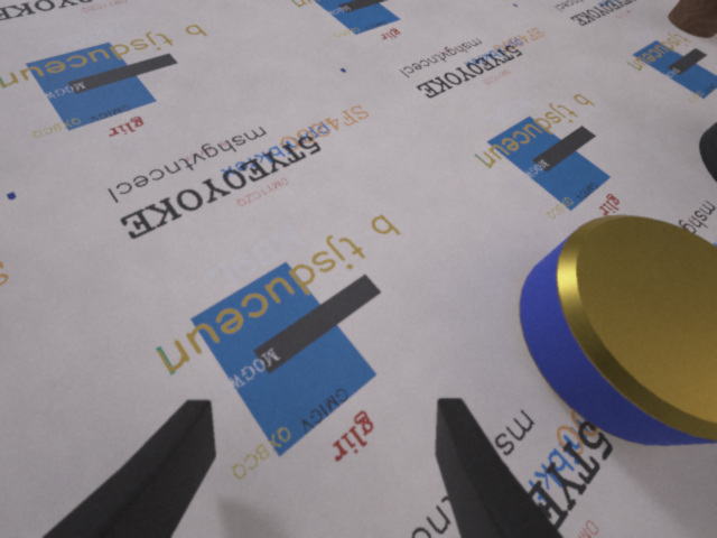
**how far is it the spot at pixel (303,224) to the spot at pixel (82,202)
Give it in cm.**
About 9.5 cm

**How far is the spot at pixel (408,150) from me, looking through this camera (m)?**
About 0.194 m

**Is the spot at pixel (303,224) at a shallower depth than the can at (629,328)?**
No

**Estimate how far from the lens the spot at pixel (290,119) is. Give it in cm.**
About 19.5 cm

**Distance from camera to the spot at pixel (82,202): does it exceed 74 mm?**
Yes

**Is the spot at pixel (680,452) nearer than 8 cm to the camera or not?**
No

